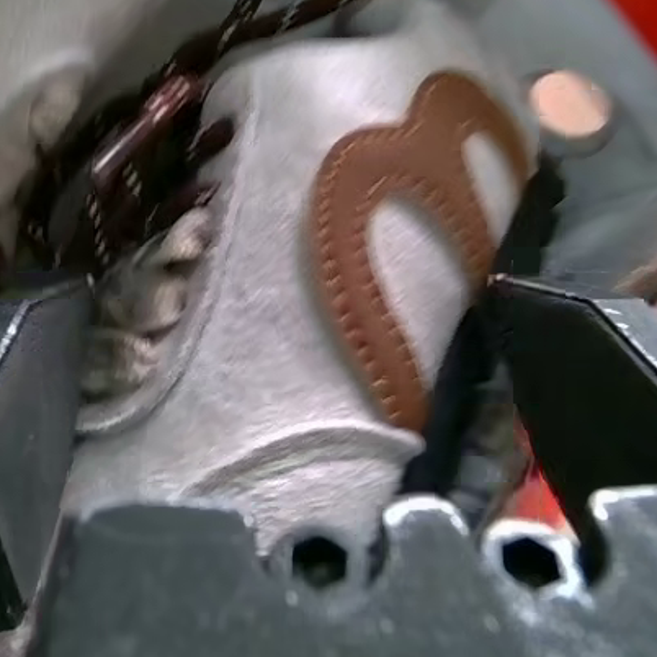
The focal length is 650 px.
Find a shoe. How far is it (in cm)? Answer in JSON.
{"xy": [272, 342], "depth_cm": 9.2}
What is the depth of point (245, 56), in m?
0.113
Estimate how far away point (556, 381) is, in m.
0.081
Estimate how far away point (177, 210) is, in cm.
10.2
